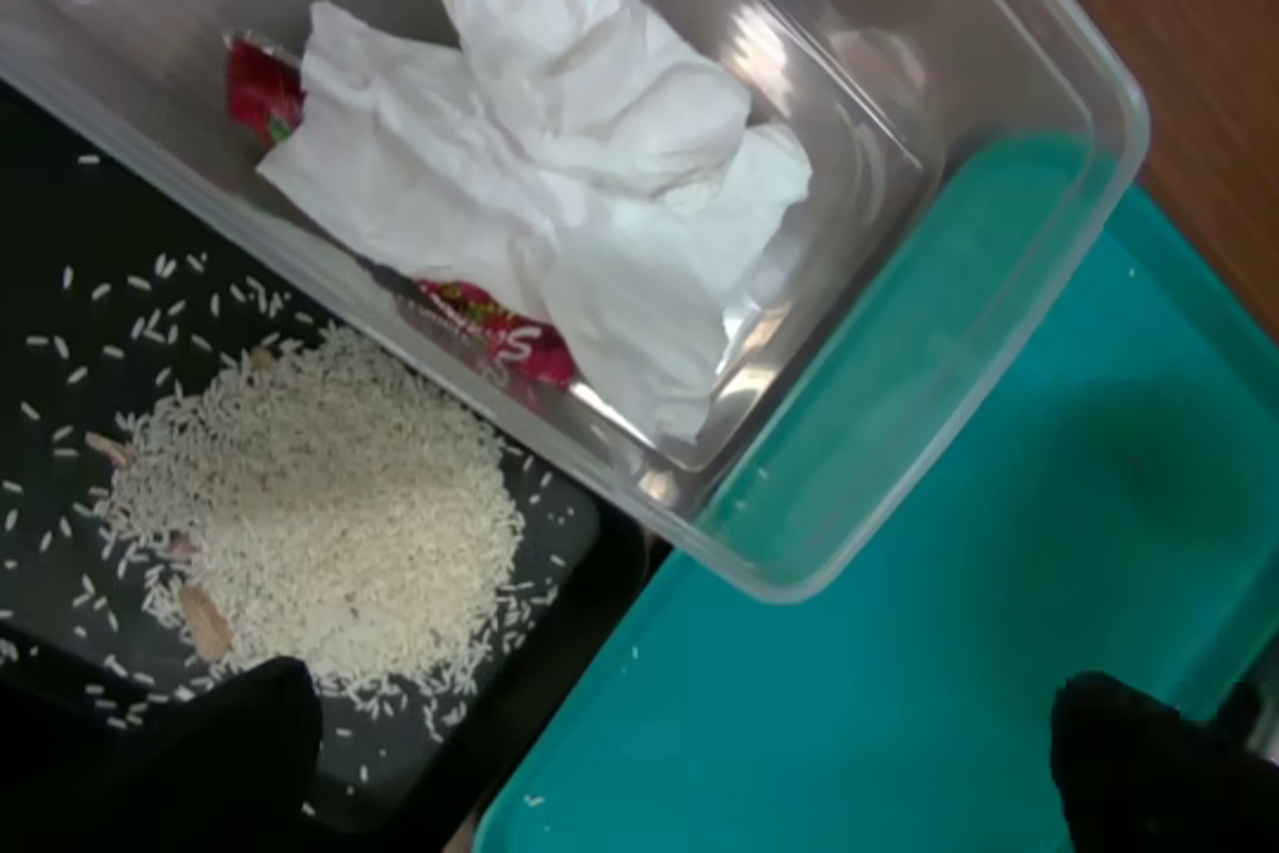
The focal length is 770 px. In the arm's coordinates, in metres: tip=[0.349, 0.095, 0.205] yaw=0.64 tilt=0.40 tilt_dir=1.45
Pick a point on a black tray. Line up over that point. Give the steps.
Black tray: at (58, 212)
Going straight down, the gripper lands at: (561, 478)
Gap right in the picture ≈ -0.146 m
Gap up in the picture ≈ 0.074 m
Picture right, in the arm's axes = (cos(yaw), sin(yaw)) = (cos(0.64), sin(0.64)) = (0.802, 0.597)
Picture up, in the arm's axes = (-sin(yaw), cos(yaw)) = (-0.597, 0.802)
Move = gap right × picture right + gap up × picture up = -0.146 × (0.802, 0.597) + 0.074 × (-0.597, 0.802) = (-0.161, -0.028) m
New position = tip + move = (0.349, 0.095) + (-0.161, -0.028) = (0.188, 0.067) m
Length of the move = √((-0.161)² + (-0.028)²) = 0.163 m
Lined up to begin with (within 0.02 m)? 0.163 ≥ 0.02, so no
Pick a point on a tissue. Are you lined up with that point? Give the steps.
Tissue: at (536, 164)
Going straight down, the gripper lands at: (561, 478)
Gap right in the picture ≈ -0.001 m
Gap up in the picture ≈ 0.087 m
Picture right, in the arm's axes = (cos(yaw), sin(yaw)) = (cos(0.64), sin(0.64)) = (0.802, 0.597)
Picture up, in the arm's axes = (-sin(yaw), cos(yaw)) = (-0.597, 0.802)
Move = gap right × picture right + gap up × picture up = -0.001 × (0.802, 0.597) + 0.087 × (-0.597, 0.802) = (-0.053, 0.069) m
New position = tip + move = (0.349, 0.095) + (-0.053, 0.069) = (0.296, 0.164) m
Length of the move = √((-0.053)² + 0.069²) = 0.087 m
Lined up (within 0.02 m)? 0.087 ≥ 0.02, so no
